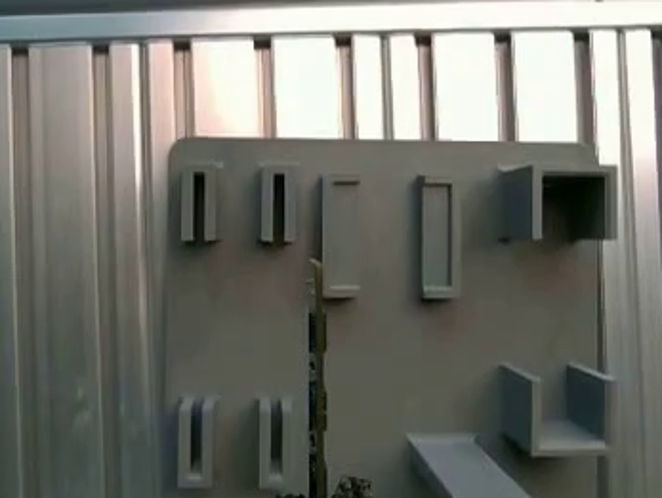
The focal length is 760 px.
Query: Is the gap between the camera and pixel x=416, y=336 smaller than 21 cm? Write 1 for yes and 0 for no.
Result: 0
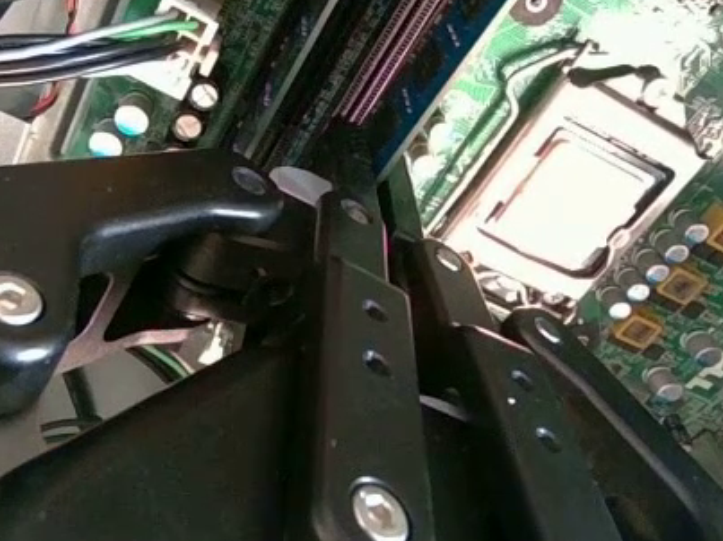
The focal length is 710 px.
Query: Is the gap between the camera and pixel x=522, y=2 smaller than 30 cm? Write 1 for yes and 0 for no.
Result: 1
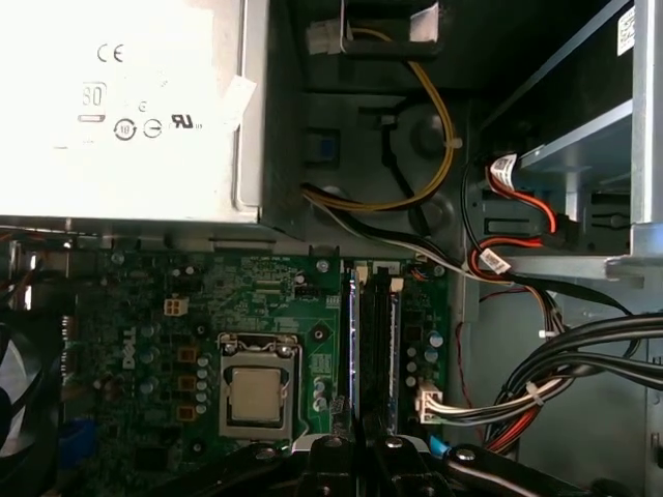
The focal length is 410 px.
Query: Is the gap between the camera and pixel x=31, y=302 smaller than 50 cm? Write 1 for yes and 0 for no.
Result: 1
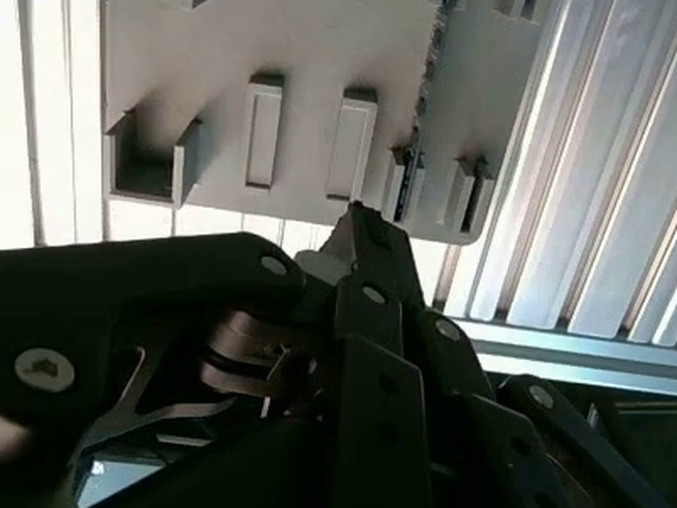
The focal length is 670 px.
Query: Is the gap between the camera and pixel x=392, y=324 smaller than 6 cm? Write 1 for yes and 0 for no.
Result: 0
